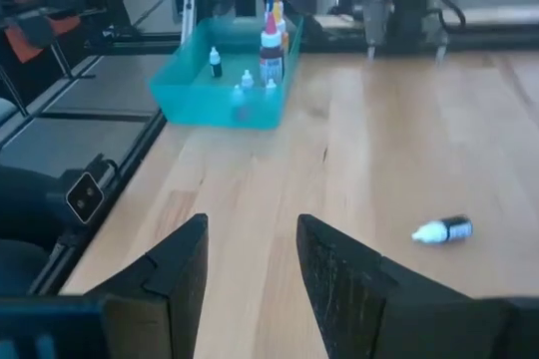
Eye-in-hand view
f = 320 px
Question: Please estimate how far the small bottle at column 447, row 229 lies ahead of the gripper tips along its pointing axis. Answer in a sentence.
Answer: The gripper's remaining advance to be level with the small bottle at column 447, row 229 is 15.1 centimeters.

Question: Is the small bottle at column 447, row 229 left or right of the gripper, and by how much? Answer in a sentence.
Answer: The left-right offset of the small bottle at column 447, row 229 with respect to the end effector is 18.5 centimeters to the right.

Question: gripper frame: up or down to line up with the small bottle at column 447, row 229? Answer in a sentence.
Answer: In gripper coordinates, the vertical direction toward the small bottle at column 447, row 229 is down.

